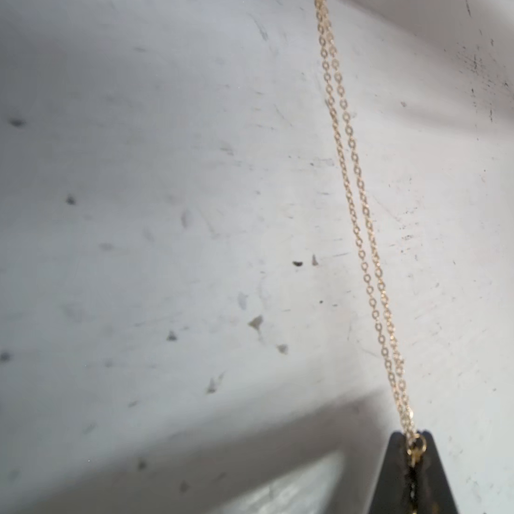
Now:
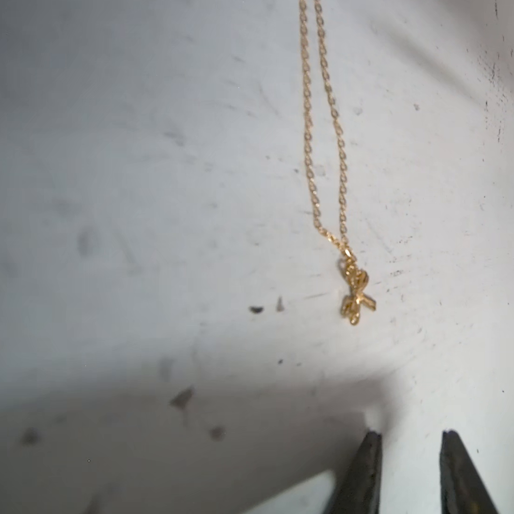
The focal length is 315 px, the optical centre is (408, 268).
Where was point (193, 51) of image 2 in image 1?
[230, 93]
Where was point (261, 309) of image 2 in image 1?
[301, 264]
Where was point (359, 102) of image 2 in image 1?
[353, 107]
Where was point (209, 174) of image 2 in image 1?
[252, 172]
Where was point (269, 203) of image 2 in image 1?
[295, 188]
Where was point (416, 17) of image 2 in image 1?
[391, 34]
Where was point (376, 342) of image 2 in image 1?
[398, 292]
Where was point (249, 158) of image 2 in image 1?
[276, 158]
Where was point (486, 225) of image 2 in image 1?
[491, 195]
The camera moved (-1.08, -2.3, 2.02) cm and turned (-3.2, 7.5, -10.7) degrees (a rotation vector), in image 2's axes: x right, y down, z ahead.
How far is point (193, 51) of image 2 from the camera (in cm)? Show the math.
Same point in image 1: (230, 93)
Lens distortion: small, but non-square pixels can throw off triangulation
Depth ≈ 6.5 cm
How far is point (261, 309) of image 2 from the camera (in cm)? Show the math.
Same point in image 1: (301, 264)
Lens distortion: small
With the camera's turn undone = (301, 264) rotated by (3.2, -7.5, 10.7) degrees = (257, 221)
Shift in y = 221 - 309 = -88 px
Pixels from centre = 221 - 268 = -47 px
Depth = (focal length * move down - pixels from centre * move ahead) / shift = (315 * (-2.3) - (-47) * 2.02) / (-88) = (-724.5 - (-94.94)) / (-88) = -629.56 / (-88) = 7.2 cm
